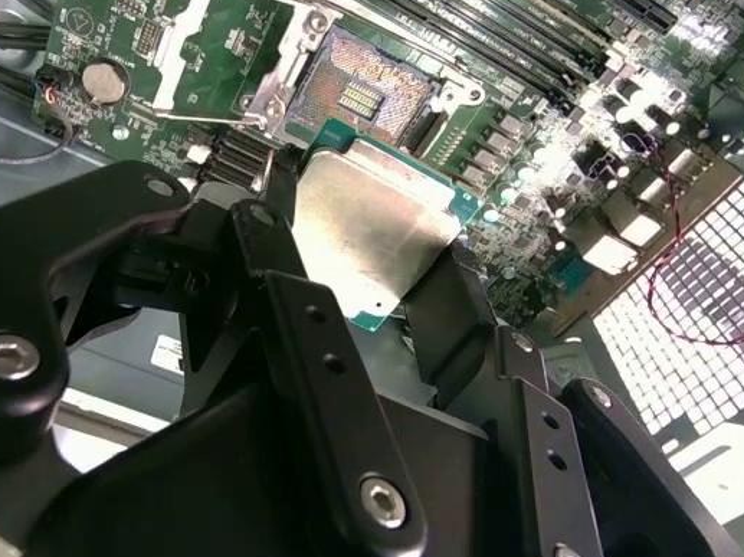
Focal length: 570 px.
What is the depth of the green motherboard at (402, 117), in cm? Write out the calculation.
Real span ≈ 33.2 cm
Edge pixels: (38, 117), (705, 117)
Span in the image = 705 − 38 = 667 px
Depth = focal length × real span ÷ span in the image = 570 × 33.2 ÷ 667 = 28.4 cm
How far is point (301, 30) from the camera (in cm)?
25.3
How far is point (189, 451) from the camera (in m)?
0.069
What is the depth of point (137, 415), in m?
0.191
